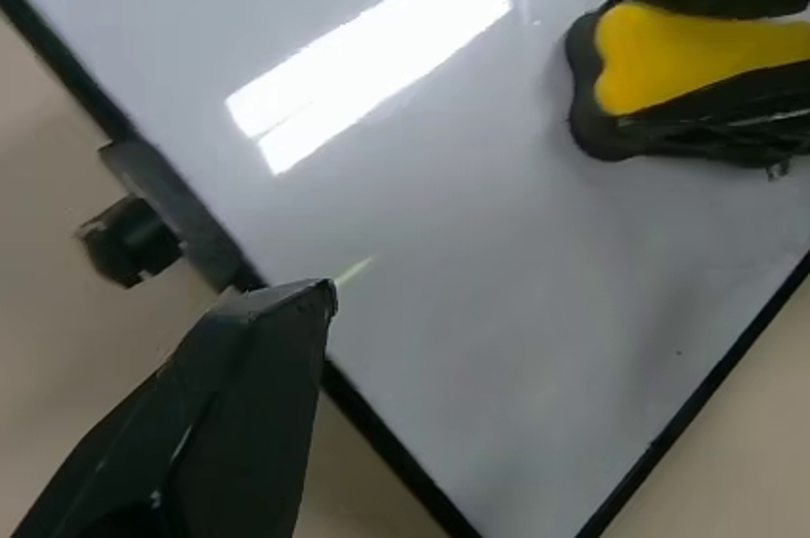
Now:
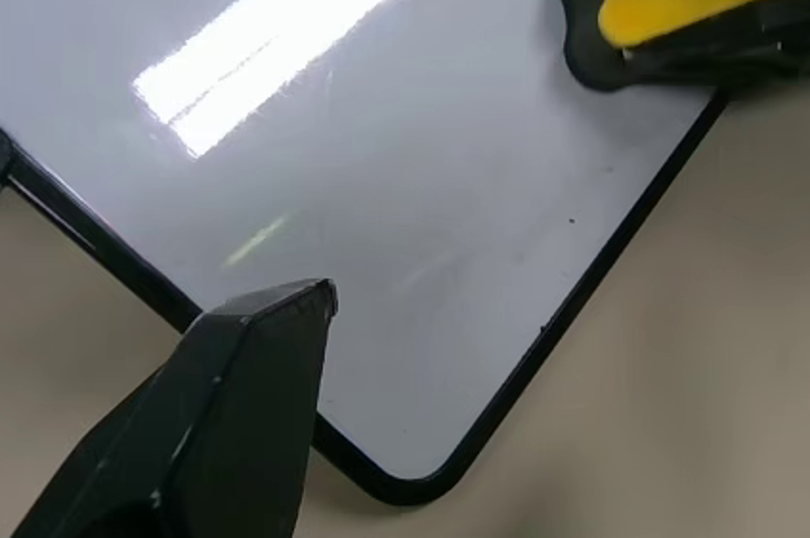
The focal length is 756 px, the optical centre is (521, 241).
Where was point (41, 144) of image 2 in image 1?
[257, 252]
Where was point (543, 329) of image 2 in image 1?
[652, 440]
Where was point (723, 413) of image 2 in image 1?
out of view
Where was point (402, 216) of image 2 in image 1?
[539, 329]
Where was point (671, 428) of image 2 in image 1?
out of view
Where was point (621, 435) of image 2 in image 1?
out of view
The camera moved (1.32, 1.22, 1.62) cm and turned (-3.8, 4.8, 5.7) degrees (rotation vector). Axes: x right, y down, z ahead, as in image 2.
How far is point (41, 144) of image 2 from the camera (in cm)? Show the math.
Match in image 1: (257, 252)
Lens distortion: too large to triangulate
Estimated depth ≈ 10.4 cm
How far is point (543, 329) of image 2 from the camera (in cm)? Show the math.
Match in image 1: (652, 440)
Lens distortion: small
Corrected for the turn = (652, 440) rotated by (3.8, -4.8, -5.7) degrees = (602, 375)
Parallax in x = 602 − 543 = 59 px
Pixels from centre = 602 − 521 = 81 px
Depth = (focal length × move right − pixels from centre × move ahead) ÷ parallax = (756 × 1.32 − 81 × 1.62) ÷ 59 = (997.92 − 131.22) ÷ 59 = 866.7 ÷ 59 = 14.7 cm
